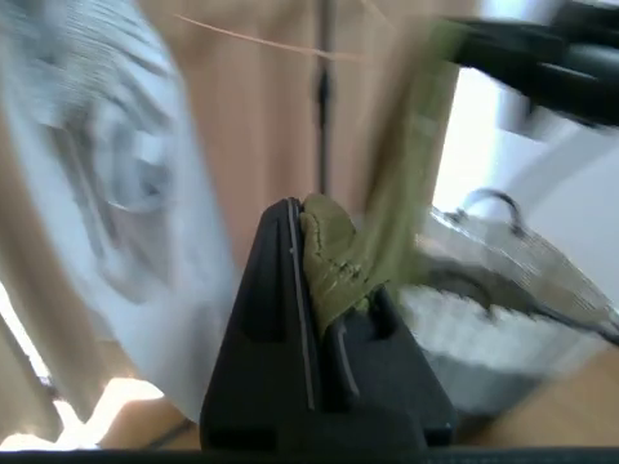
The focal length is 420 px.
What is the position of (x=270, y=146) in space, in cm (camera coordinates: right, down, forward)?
(-9.0, -19.2, 93.7)

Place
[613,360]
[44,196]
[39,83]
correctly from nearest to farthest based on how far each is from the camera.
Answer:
[39,83]
[44,196]
[613,360]

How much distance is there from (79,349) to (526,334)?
0.930 metres

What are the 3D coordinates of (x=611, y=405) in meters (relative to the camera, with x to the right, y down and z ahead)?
(0.781, 0.452, 1.167)

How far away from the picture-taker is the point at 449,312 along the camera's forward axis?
31.73 inches

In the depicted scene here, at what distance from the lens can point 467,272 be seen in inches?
41.50

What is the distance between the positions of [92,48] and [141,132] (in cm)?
8.5

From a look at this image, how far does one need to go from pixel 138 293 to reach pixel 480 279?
2.613ft

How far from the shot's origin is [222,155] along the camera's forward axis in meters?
0.873

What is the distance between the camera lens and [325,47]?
2.962ft

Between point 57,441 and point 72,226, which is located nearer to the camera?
point 72,226

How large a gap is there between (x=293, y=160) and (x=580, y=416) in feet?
3.206

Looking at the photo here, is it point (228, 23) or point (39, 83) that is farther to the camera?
point (228, 23)

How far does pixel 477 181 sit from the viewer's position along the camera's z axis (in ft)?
4.584

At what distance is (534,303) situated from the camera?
981mm

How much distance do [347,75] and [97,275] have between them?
699mm

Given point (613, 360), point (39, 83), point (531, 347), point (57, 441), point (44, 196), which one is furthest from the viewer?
point (613, 360)

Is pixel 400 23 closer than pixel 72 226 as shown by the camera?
No

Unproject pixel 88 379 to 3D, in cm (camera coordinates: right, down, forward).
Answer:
(-54.6, 36.5, 98.7)

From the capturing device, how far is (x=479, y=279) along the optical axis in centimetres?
104.8

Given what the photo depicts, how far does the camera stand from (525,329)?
2.474ft

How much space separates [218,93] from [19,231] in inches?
17.98

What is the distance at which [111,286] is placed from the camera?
24.17 inches
